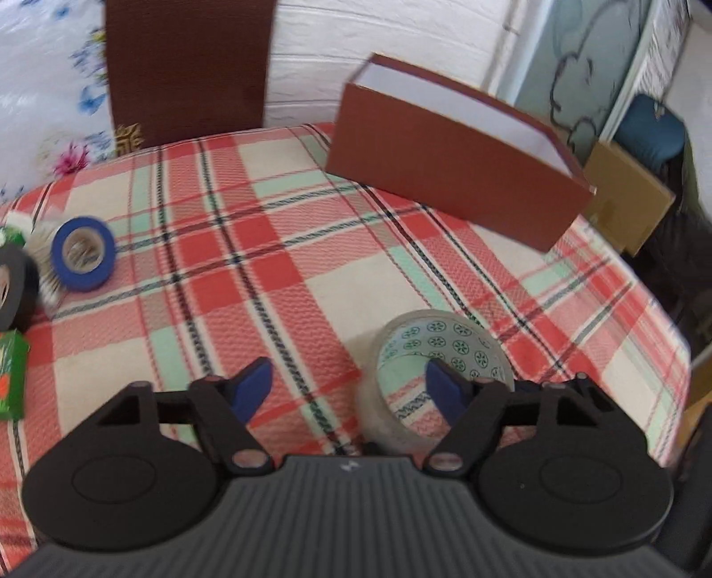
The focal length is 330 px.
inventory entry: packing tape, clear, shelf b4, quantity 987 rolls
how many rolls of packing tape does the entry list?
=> 987 rolls
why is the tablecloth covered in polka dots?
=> it's plaid, not polka dotted
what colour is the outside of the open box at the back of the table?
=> the outside of the box is reddish brown.
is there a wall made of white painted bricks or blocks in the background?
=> yes, there's a white block wall at the back.
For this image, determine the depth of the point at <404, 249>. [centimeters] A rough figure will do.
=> 28 centimetres
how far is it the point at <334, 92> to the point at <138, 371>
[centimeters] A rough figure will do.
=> 45 centimetres
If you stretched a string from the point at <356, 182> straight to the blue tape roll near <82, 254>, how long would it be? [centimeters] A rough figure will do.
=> 26 centimetres
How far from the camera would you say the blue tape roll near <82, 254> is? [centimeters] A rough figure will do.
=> 18 centimetres
